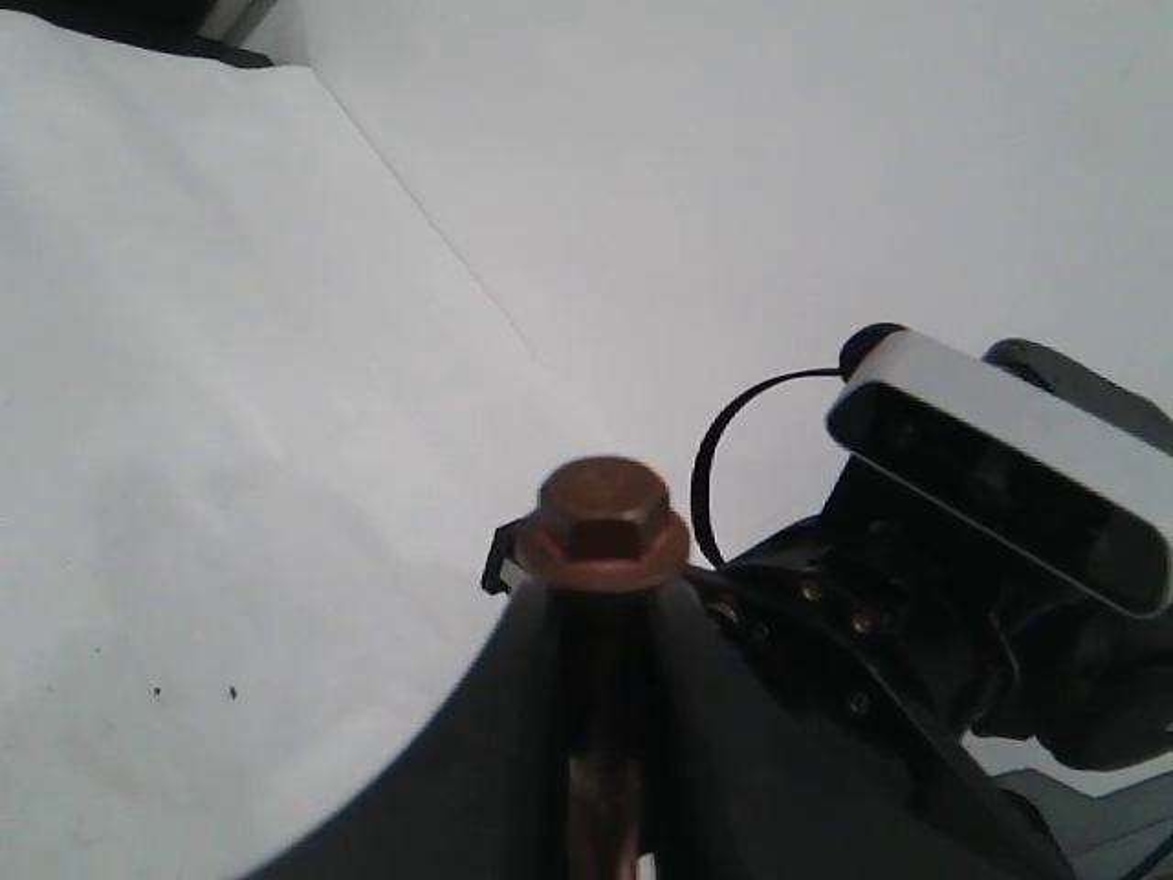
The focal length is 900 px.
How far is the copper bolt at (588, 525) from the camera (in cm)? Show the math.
Physical size ≈ 1.8 cm
Opposite edges: (523, 525), (684, 525)
Size in pixels = 684 - 523 = 161 px
Depth = focal length * physical size / size in pixels = 900 * 1.8 / 161 = 10.1 cm
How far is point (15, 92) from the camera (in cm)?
46.8
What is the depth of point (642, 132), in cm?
71.9
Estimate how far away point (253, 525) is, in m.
0.405
